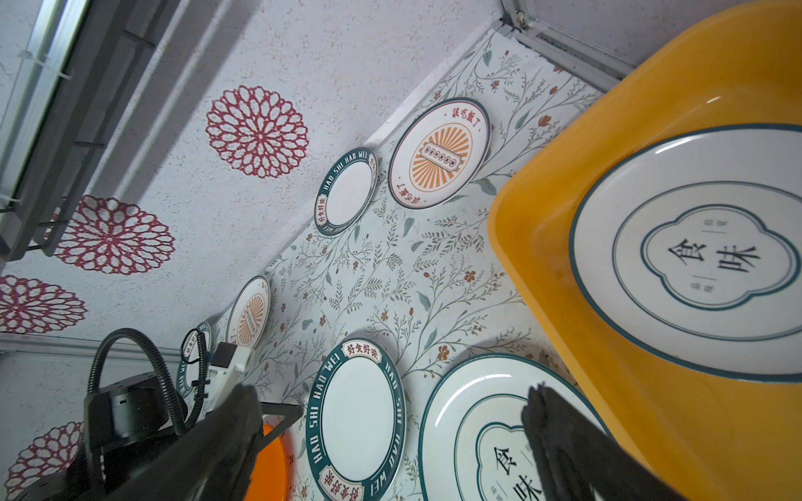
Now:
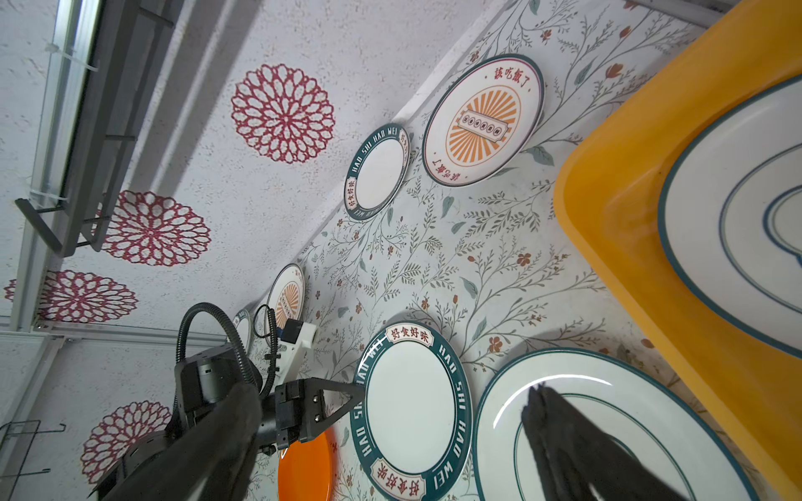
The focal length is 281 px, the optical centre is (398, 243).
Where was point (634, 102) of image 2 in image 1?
[548, 151]
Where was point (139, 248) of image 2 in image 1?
[95, 255]
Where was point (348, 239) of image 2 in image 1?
[317, 253]
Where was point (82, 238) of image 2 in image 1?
[32, 242]
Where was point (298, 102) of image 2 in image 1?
[273, 121]
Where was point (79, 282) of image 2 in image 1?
[21, 289]
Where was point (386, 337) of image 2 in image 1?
[343, 352]
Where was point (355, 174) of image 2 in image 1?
[326, 192]
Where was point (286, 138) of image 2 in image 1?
[259, 154]
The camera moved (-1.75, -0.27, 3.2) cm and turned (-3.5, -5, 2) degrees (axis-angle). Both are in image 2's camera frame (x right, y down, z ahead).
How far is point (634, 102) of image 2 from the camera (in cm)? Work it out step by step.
Same point in image 1: (548, 151)
Lens distortion: small, but non-square pixels can throw off triangulation
Depth ≈ 20.2 cm
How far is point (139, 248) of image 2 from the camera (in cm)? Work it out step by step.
Same point in image 1: (95, 255)
Lens distortion: small
With the camera's turn undone = (95, 255) rotated by (3.5, 5, -2) degrees = (144, 247)
Disparity in x = 144 − 139 = 5 px, too small to triangulate
Depth ≈ 60.4 cm
